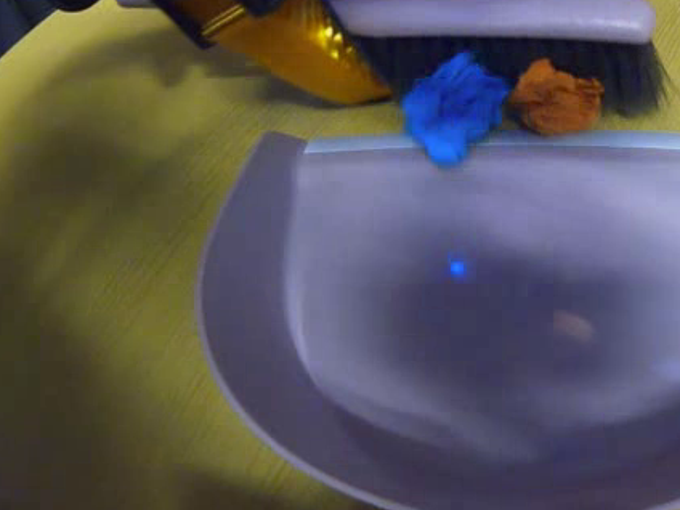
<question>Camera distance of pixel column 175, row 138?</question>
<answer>287 millimetres</answer>
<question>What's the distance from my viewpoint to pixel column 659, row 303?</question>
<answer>143 millimetres</answer>
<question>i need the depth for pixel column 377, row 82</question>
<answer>224 millimetres</answer>
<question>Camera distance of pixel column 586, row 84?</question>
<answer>171 millimetres</answer>
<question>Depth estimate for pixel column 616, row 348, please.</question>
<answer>142 millimetres</answer>
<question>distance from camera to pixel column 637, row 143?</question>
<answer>163 millimetres</answer>
